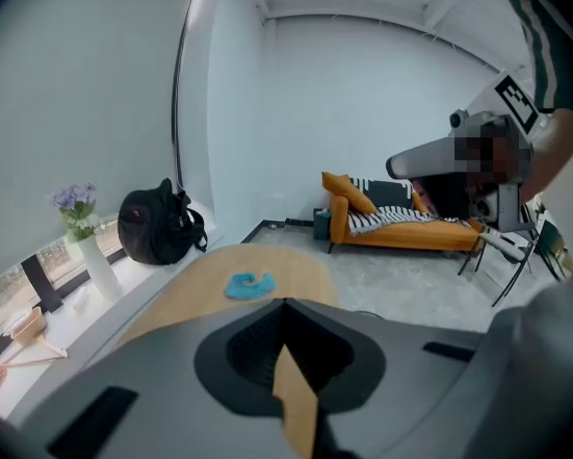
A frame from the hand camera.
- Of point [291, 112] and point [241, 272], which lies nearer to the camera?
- point [241, 272]
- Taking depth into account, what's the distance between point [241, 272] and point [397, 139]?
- approx. 1.98 m
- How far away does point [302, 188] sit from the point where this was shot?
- approx. 1.80 m
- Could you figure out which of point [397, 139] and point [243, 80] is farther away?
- point [397, 139]
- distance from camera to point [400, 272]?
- approx. 1.13 m
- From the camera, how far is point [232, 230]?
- approx. 1.20 m
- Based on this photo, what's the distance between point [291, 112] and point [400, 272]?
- approx. 1.87 m
